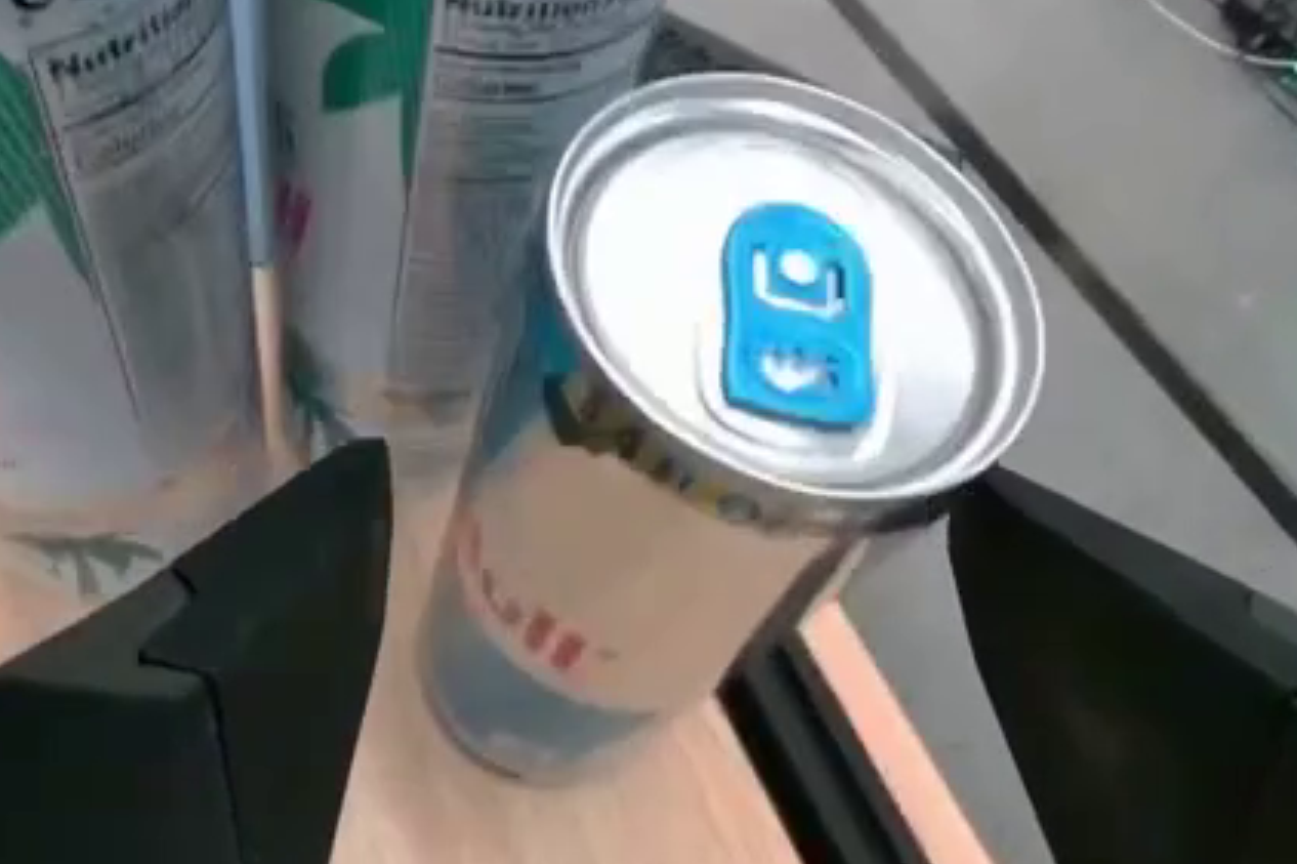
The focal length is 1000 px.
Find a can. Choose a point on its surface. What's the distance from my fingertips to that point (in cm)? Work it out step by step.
Where the fingertips would meet: at (687, 509), depth ≈ 10.9 cm
Can: at (736, 459), depth ≈ 8.7 cm
Forward = object depth - fingertip depth = 8.7 - 10.9 = -2.2 cm
Right of the fingertips ≈ 0.2 cm
Down from the fingertips ≈ -0.8 cm
Straight-line distance = √(forward² + right² + down²) = √((-2.2)² + 0.2² + (-0.8)²) = 2.3 cm
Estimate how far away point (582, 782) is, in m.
0.186
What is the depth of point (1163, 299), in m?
1.617
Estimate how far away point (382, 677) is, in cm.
19.3
